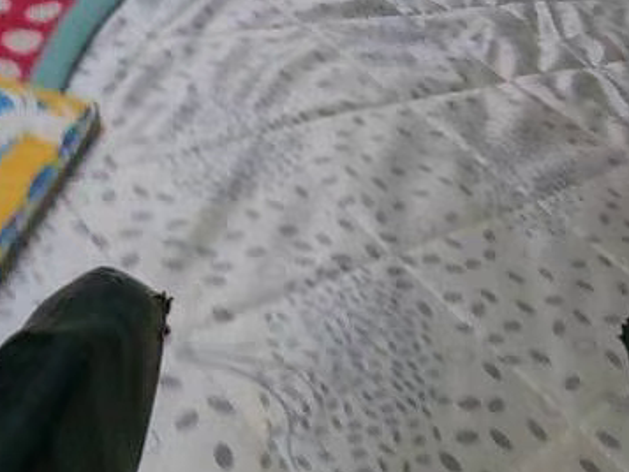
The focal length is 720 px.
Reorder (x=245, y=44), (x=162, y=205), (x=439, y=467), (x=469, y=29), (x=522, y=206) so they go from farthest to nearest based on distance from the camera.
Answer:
(x=469, y=29) > (x=245, y=44) > (x=522, y=206) > (x=162, y=205) > (x=439, y=467)

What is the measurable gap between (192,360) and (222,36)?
240 mm

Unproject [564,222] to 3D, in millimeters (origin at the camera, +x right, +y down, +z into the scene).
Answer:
(122, -6, 346)

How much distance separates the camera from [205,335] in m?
0.241

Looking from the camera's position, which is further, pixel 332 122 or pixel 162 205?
pixel 332 122

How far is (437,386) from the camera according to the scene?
24.6 centimetres

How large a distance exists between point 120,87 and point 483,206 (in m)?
0.182

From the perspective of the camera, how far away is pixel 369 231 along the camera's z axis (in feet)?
1.001

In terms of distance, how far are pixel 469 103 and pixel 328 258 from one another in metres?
0.183

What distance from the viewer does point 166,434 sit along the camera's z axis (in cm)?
20.8

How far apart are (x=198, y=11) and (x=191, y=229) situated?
20.0 cm

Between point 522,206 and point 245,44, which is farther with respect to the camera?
point 245,44

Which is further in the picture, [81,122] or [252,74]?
[252,74]

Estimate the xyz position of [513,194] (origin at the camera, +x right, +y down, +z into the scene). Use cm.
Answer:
(9.9, -2.0, 35.6)

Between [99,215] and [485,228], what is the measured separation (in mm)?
168

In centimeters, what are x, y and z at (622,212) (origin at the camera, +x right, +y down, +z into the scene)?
(16.0, -1.2, 36.8)

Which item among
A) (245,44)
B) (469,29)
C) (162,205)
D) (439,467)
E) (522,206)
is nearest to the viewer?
(439,467)

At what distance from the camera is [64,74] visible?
345 mm

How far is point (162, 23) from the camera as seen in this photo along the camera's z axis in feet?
1.346

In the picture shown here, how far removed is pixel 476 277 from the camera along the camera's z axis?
29.7 cm

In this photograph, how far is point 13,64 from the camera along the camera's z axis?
1.121ft

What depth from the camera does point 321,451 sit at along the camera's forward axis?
21.5 centimetres

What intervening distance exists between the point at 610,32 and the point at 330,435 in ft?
1.596
